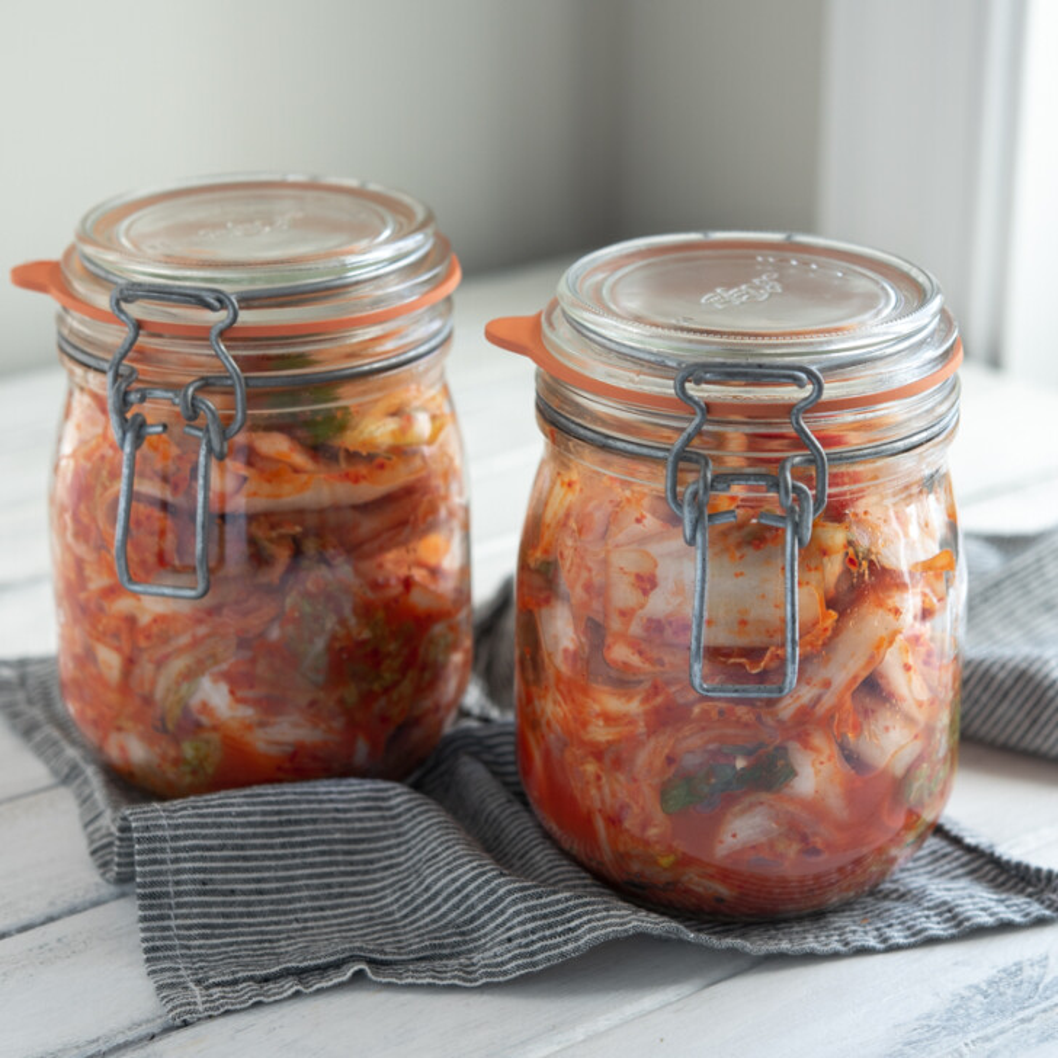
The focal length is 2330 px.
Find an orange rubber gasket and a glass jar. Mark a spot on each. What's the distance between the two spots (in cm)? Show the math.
Orange rubber gasket: at (547, 361), depth ≈ 55.3 cm
Glass jar: at (739, 570), depth ≈ 53.5 cm
Difference in the image plane ≈ 6.6 cm
Depth difference = 55.3 - 53.5 = 1.8 cm
Total distance = √(difference in the image plane² + depth difference²) = √(6.6² + 1.8²) = 6.8 cm
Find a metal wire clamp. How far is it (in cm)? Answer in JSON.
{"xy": [724, 481], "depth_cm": 52.5}
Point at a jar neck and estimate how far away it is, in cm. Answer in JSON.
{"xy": [740, 438], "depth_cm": 52.7}
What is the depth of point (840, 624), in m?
0.541
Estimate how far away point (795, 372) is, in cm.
51.3
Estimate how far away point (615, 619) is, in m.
0.552
